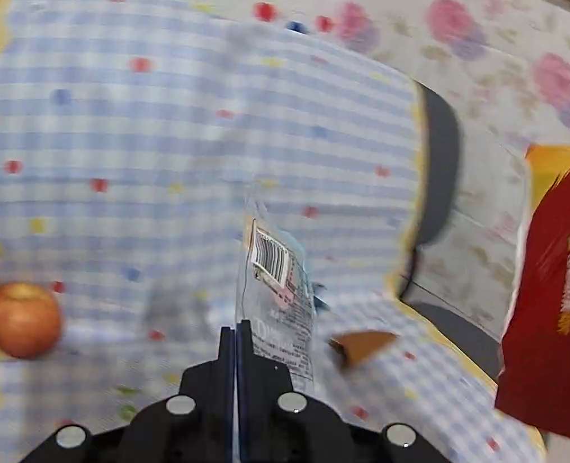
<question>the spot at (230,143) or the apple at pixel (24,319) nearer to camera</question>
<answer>The apple at pixel (24,319)</answer>
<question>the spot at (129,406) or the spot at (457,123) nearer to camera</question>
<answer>The spot at (129,406)</answer>
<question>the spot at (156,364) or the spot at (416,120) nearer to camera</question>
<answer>The spot at (156,364)</answer>
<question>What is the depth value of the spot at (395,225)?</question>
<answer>51.2 cm</answer>
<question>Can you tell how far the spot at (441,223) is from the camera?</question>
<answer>56.6 cm</answer>
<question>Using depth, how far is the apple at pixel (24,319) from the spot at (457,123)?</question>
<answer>68.6 cm</answer>
